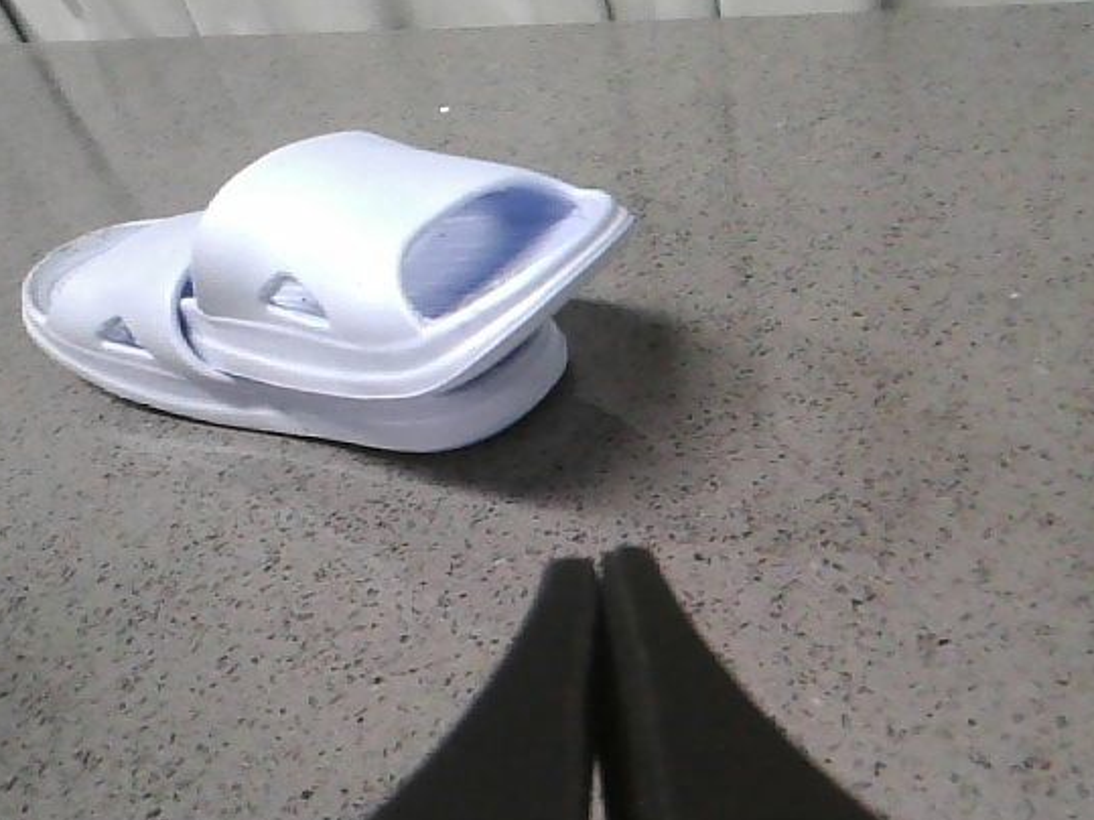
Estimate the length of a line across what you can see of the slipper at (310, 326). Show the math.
True size ≈ 11.0 cm
Endpoints: (286, 433), (355, 132)
Size in the image = √((355 − 286)² + (433 − 132)²) = 309 px
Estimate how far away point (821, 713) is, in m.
0.24
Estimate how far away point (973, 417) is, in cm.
30.0
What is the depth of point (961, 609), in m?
0.25
